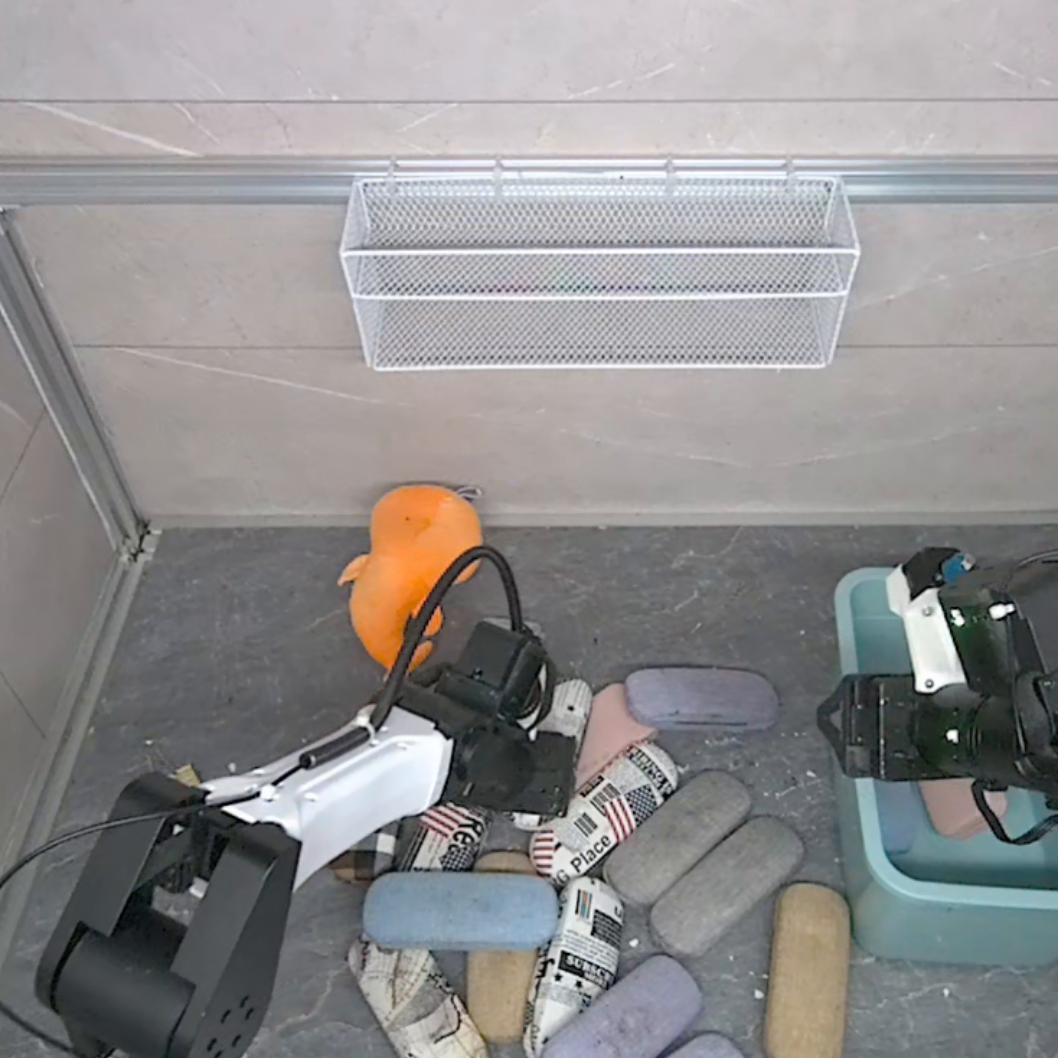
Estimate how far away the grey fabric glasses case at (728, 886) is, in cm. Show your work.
Real size ≈ 16.2 cm
Opposite edges: (662, 944), (794, 828)
Size in pixels = √((794 - 662)² + (944 - 828)²) = 176 px
Focal length ≈ 1050 px
Depth = focal length × real size / size in pixels = 1050 × 16.2 / 176 = 96.6 cm
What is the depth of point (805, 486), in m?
1.23
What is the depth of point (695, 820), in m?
0.95
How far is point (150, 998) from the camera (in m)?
0.48
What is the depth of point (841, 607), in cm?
93.0
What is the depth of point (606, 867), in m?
0.93
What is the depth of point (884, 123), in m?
0.91
